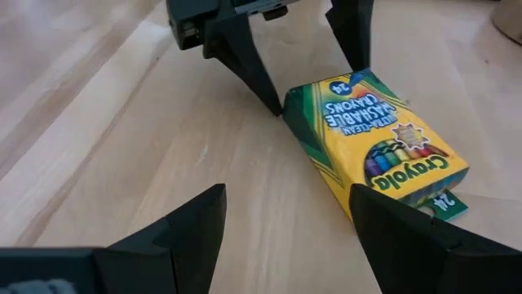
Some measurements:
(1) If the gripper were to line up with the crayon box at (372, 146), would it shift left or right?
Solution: right
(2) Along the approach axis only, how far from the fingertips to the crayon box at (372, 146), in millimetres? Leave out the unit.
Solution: 49
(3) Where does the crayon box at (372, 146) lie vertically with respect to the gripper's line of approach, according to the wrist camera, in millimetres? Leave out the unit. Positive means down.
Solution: -3
